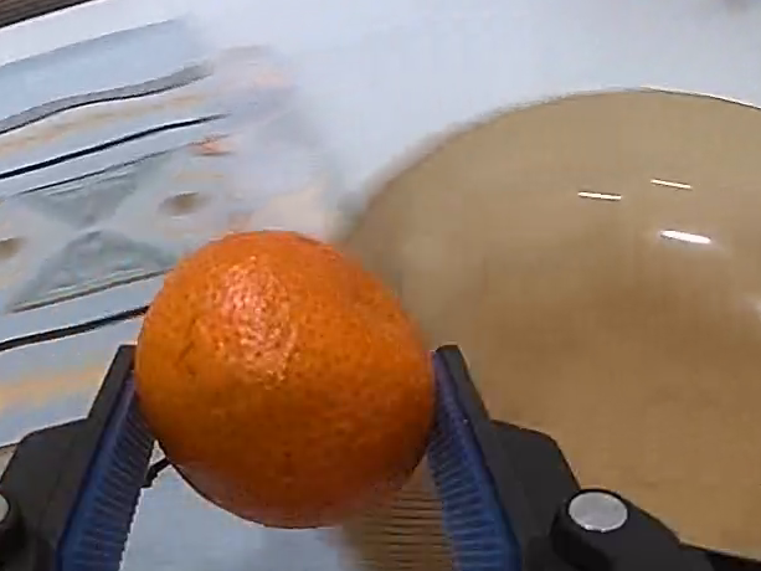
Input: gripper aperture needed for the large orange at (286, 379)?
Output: Approximately 3.8 centimeters.
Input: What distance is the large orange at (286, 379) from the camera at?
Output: Approximately 9.3 centimeters.
